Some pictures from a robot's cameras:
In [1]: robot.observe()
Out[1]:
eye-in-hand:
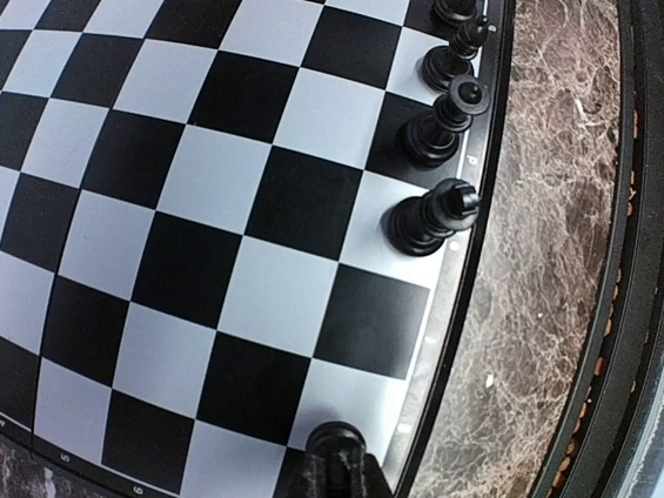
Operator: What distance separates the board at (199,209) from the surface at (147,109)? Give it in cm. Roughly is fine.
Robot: about 4 cm
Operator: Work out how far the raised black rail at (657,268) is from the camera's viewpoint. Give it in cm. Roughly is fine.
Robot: about 15 cm
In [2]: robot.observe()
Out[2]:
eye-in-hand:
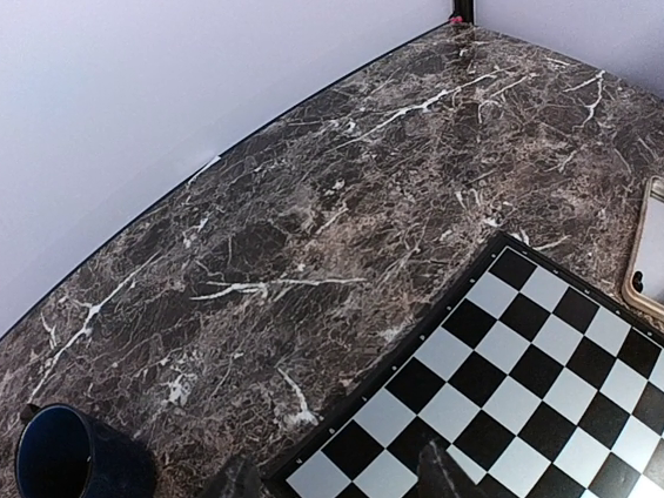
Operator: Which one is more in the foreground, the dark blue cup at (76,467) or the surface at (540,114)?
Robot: the dark blue cup at (76,467)
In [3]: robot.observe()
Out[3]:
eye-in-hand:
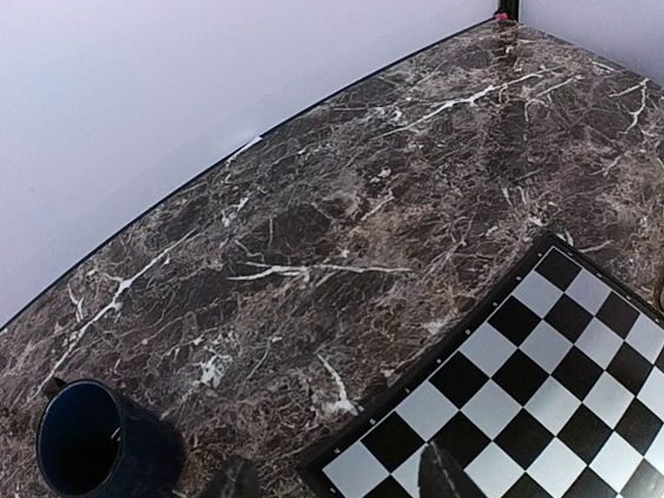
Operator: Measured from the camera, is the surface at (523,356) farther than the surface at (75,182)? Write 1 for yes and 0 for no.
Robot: 0
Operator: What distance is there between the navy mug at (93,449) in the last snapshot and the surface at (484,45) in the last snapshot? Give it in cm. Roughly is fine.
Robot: about 73 cm
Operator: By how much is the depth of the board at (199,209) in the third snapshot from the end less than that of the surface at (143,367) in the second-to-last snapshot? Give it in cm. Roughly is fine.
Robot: 21 cm
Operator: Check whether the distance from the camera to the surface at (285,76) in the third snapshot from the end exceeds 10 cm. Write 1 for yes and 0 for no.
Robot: 1
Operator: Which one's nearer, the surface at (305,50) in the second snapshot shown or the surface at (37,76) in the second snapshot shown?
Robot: the surface at (37,76) in the second snapshot shown
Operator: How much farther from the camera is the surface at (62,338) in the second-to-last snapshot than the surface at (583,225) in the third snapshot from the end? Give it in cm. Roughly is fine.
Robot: 23 cm
